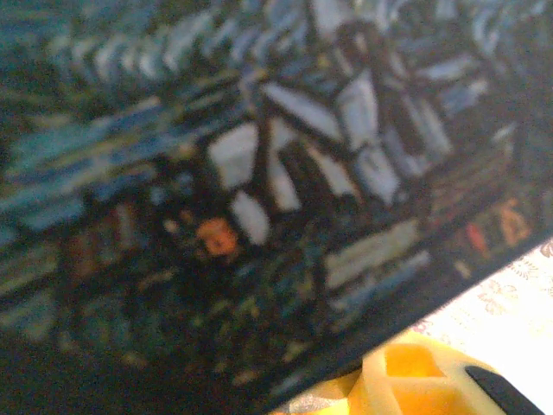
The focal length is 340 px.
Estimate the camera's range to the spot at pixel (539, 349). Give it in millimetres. Approximately 578mm.
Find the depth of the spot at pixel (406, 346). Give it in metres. That's 0.070m.
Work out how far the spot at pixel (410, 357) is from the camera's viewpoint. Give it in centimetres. 6.6cm, roughly.
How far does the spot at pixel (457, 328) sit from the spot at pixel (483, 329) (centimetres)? Best guess: 4.4cm.
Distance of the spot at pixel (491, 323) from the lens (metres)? It's roughly 0.620m from the lens.
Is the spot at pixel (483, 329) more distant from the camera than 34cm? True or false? true
